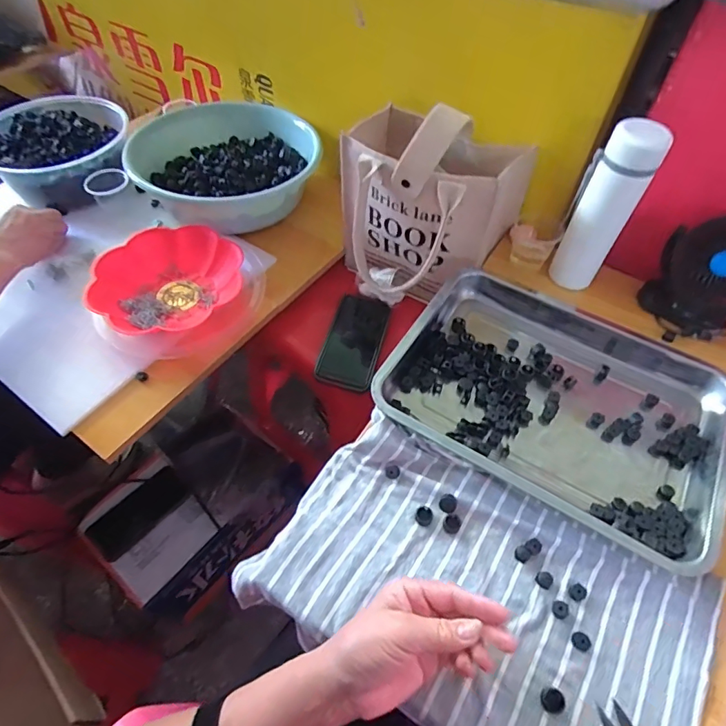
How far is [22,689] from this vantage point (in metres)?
0.587

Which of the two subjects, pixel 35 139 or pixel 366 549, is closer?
pixel 366 549

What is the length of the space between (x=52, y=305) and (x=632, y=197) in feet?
2.547

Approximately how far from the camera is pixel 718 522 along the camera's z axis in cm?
41.8

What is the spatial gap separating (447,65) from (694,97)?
13.64 inches

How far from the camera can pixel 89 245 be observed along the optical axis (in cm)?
72.8

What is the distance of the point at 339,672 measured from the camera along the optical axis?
1.068ft

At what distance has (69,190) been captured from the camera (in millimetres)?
723

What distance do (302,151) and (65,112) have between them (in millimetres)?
421

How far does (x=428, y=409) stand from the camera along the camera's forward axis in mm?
533

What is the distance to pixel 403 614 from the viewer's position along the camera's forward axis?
0.341 meters

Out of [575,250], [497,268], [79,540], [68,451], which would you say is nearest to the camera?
[575,250]

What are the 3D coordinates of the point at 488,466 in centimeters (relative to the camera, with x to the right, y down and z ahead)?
(12.9, 10.5, 47.4)

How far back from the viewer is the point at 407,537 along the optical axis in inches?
17.35

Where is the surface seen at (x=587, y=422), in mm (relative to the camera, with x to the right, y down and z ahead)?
(253, 67, 522)

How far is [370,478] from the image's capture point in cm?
47.4

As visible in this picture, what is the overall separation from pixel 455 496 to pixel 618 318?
357mm

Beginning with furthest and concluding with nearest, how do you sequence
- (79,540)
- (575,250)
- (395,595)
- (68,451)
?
(68,451)
(79,540)
(575,250)
(395,595)

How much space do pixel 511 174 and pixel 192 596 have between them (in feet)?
2.713

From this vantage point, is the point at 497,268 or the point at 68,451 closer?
the point at 497,268

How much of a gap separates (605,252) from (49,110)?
0.916 metres

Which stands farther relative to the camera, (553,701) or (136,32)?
(136,32)

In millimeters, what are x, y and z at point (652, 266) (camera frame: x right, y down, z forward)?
(386, -128, 619)
